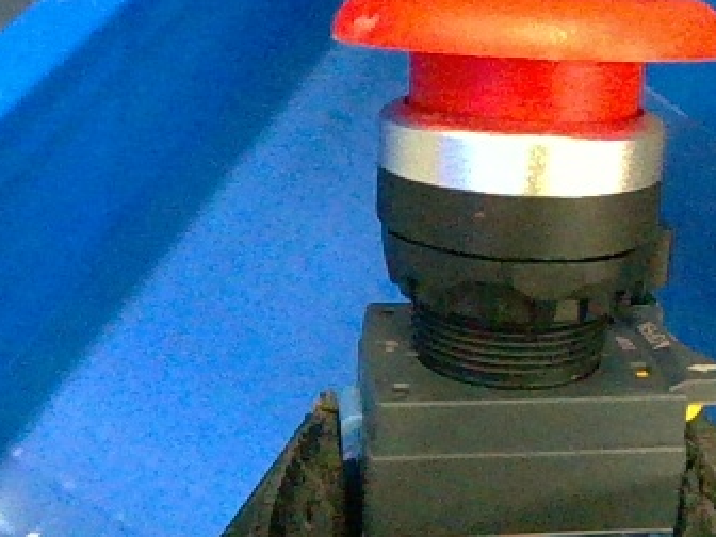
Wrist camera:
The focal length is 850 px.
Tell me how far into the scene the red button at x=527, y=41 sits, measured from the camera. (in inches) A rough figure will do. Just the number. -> 3
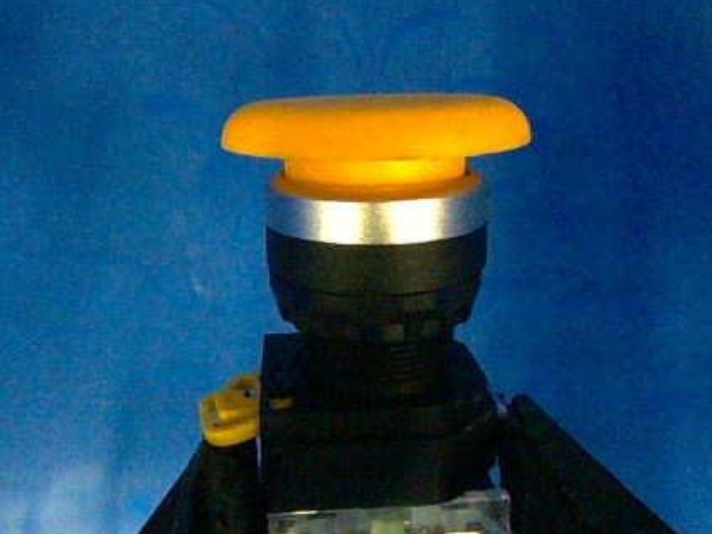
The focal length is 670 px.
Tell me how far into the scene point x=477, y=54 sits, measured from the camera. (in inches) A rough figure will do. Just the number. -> 9
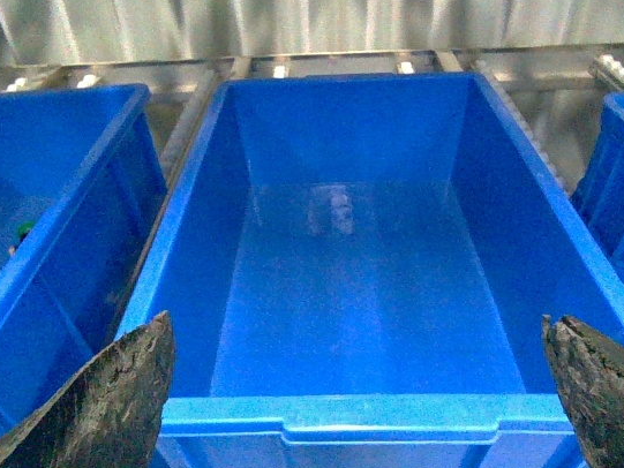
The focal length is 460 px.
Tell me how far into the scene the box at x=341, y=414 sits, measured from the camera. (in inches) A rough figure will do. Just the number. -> 10
